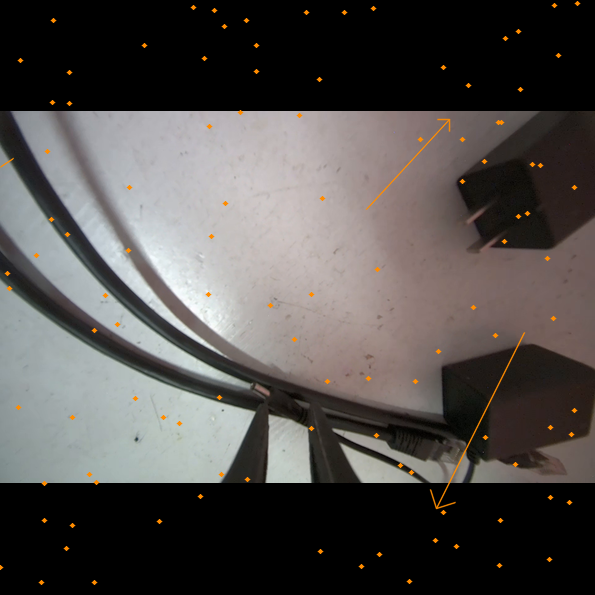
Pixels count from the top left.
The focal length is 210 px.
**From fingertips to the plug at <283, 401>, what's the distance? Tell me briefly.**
My estimate: 1.1 centimeters.

